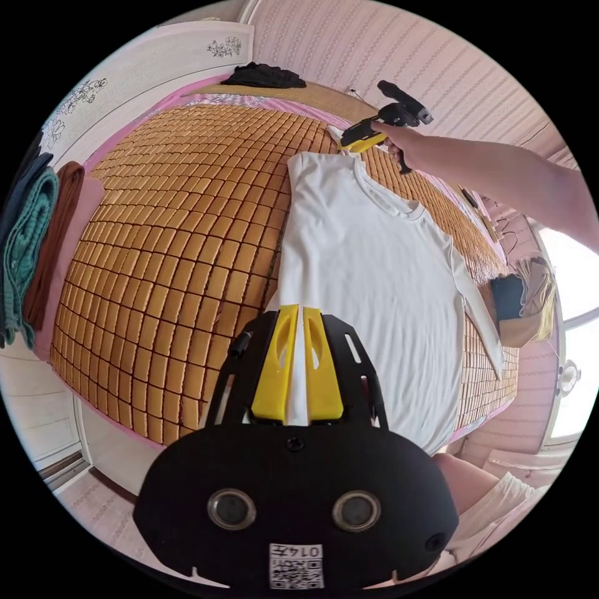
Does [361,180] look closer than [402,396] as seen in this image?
No

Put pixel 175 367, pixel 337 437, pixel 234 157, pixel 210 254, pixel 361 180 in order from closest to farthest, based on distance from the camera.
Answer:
1. pixel 337 437
2. pixel 175 367
3. pixel 210 254
4. pixel 234 157
5. pixel 361 180

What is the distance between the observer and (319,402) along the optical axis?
6.4 cm

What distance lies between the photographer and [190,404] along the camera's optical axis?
0.577 feet

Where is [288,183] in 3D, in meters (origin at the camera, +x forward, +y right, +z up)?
(0.293, -0.026, 0.235)

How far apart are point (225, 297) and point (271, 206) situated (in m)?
0.173

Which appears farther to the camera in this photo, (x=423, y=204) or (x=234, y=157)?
(x=423, y=204)

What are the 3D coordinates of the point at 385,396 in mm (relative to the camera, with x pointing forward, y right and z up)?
(248, 137, -148)

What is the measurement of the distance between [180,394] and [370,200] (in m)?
0.497

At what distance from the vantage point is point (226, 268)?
22.8 cm

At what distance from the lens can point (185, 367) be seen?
186 mm

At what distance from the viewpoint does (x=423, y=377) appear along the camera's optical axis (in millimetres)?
280

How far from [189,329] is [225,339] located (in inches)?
1.98

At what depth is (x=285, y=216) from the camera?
0.892 ft

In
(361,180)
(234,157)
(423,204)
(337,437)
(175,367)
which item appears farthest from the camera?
(423,204)

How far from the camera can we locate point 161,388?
0.169 m

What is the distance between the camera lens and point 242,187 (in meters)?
0.265

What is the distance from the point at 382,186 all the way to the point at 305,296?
38.5cm

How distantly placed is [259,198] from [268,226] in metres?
0.066

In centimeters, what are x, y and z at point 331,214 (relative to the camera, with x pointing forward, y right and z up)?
(29.1, 5.3, 16.5)

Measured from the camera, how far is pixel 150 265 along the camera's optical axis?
19.7 cm

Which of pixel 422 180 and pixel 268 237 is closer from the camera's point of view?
pixel 268 237

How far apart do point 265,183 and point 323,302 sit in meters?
0.248
